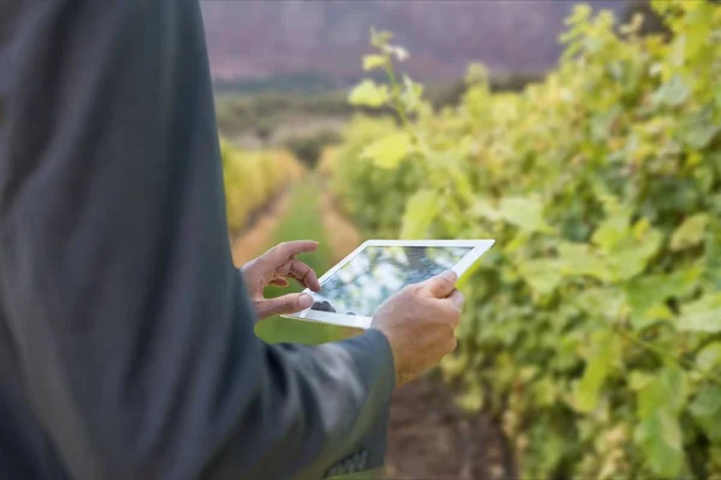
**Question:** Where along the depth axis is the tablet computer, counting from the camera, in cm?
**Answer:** Approximately 116.1 cm.

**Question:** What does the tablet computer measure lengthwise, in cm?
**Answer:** Roughly 22.5 cm.

